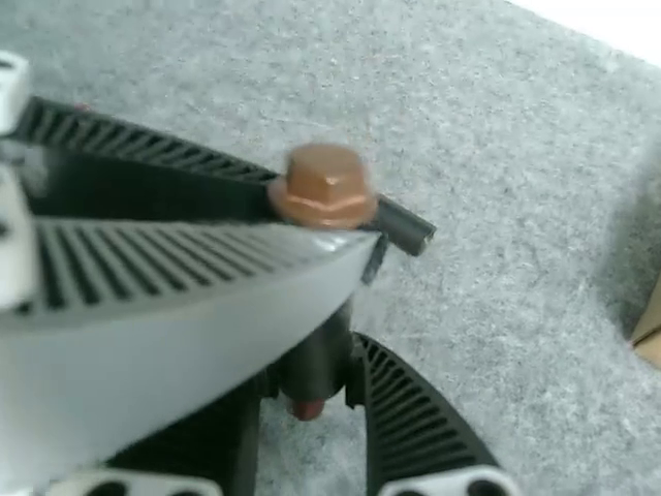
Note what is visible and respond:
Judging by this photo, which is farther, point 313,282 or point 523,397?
point 523,397

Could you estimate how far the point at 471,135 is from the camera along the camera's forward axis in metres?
0.294

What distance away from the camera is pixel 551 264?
241 millimetres

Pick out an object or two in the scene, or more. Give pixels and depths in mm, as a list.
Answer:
- dark sleeve [311,361]: 103 mm

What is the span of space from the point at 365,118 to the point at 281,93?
0.055 meters

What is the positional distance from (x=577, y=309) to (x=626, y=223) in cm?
7.6

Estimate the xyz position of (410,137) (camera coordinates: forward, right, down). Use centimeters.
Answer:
(28.5, 4.1, -6.8)

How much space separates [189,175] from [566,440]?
181mm

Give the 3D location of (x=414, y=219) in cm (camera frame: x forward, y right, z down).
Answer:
(22.8, 3.5, -1.4)

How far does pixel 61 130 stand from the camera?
0.080 meters

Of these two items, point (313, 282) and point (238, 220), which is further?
point (238, 220)

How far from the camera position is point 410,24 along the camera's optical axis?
14.34 inches

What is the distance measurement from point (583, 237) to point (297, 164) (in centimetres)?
22.4

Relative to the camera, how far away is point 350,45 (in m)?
0.335

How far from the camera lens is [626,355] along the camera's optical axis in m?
0.215

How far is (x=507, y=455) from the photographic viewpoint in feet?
0.598

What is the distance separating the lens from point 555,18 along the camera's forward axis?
1.263ft

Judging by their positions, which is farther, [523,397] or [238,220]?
[523,397]
